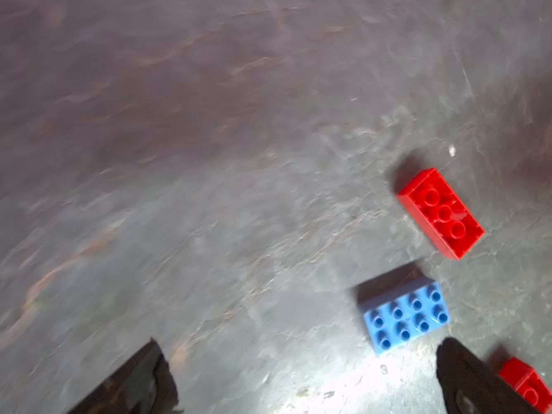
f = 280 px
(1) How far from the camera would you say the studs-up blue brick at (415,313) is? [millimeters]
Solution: Its depth is about 214 millimeters.
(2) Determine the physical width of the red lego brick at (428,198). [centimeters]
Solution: 3.7 centimeters or so.
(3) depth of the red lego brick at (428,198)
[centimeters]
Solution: 22.4 centimeters or so.
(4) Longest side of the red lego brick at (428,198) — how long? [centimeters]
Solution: That's around 6.8 centimeters.
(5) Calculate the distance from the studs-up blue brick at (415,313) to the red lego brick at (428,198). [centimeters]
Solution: Approximately 8.5 centimeters.
